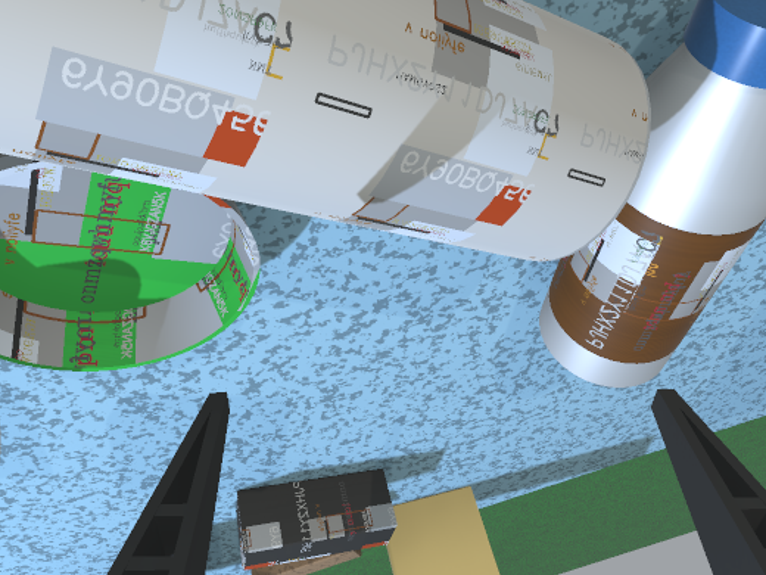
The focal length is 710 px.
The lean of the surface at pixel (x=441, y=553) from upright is 0 deg.
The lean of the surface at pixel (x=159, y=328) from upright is 14 deg.
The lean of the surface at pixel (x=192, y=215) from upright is 90 deg.
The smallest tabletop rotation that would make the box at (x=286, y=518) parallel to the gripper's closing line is 9 deg.
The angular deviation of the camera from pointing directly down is 54 deg.
